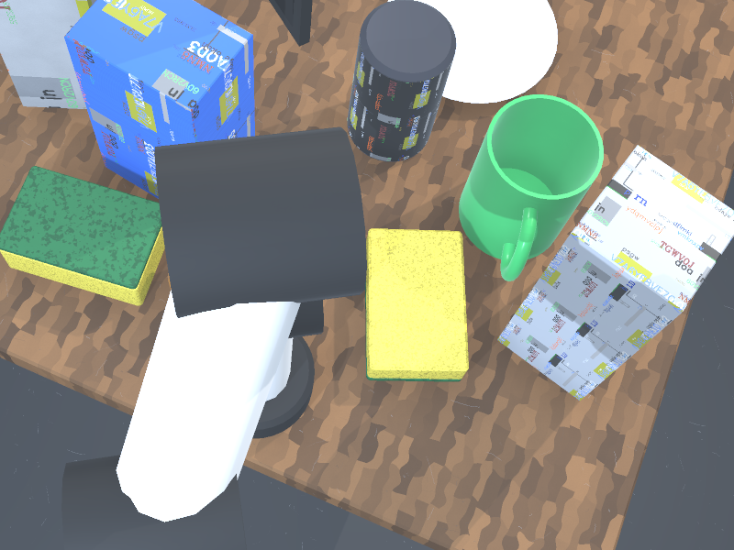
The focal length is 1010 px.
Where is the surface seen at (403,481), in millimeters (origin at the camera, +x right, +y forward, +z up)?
(25, 692, -142)

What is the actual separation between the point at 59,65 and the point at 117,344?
0.20 meters

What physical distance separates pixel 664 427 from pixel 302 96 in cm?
99.1

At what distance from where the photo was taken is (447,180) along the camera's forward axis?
2.561 ft

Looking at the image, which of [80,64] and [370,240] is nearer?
[80,64]

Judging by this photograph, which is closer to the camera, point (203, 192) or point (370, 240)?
point (203, 192)

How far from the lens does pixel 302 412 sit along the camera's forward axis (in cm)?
69.1

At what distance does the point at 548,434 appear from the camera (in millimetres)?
713

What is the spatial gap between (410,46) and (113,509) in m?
0.40

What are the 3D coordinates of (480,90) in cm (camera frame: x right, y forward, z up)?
(9.0, 79.9, 14.6)

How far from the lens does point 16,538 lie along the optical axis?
1.41 m

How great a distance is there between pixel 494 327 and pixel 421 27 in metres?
0.22

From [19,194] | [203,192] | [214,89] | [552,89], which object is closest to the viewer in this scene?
[203,192]

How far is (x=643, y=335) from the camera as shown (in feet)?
1.95

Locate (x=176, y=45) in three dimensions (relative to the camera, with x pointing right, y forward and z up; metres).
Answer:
(-0.114, 0.606, 0.138)

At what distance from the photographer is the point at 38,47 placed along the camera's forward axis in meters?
0.70

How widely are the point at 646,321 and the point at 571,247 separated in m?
0.06

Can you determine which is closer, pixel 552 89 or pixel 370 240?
pixel 370 240

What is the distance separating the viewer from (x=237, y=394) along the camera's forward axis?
365mm

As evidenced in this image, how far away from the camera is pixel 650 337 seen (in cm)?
58.9

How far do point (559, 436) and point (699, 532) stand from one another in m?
0.91

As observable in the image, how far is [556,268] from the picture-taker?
59.7 cm

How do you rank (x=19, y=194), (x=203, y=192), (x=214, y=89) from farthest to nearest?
(x=19, y=194)
(x=214, y=89)
(x=203, y=192)
